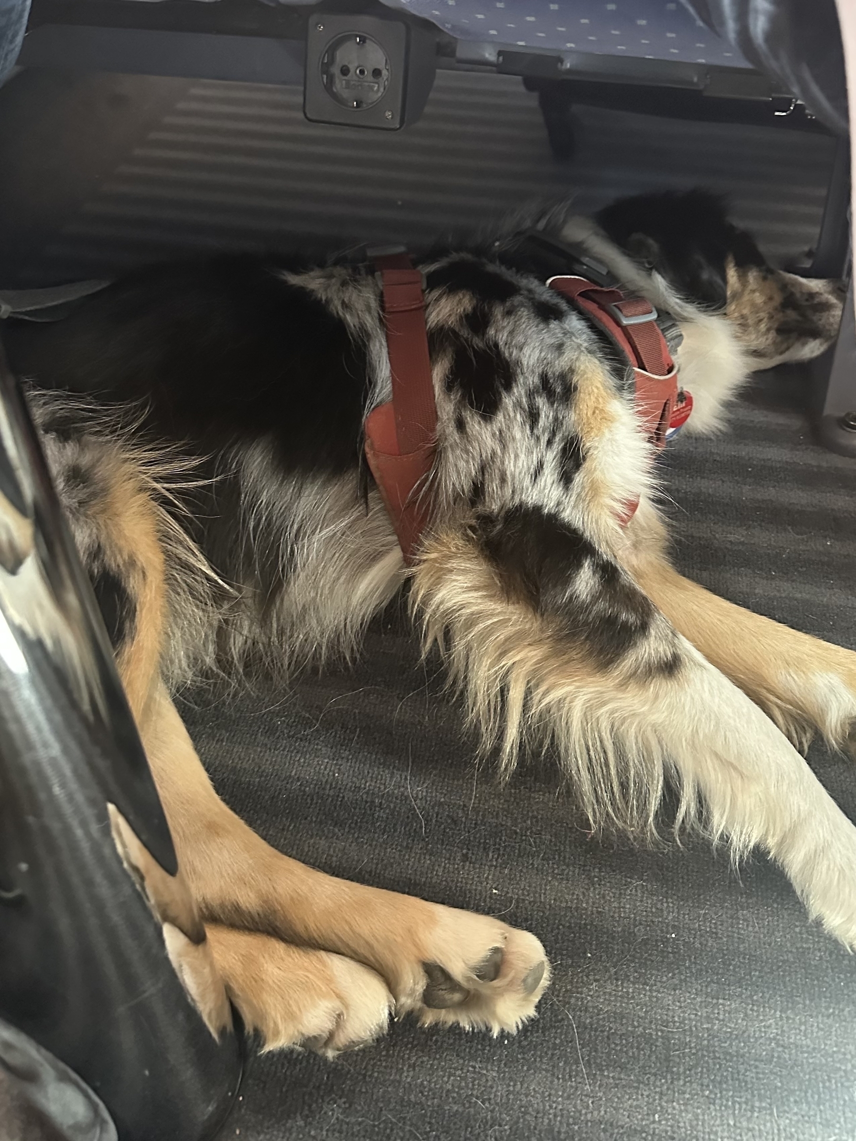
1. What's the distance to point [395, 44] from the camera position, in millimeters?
1066
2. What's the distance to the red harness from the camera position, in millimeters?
926
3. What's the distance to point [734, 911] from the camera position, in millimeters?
791
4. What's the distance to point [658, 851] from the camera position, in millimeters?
827
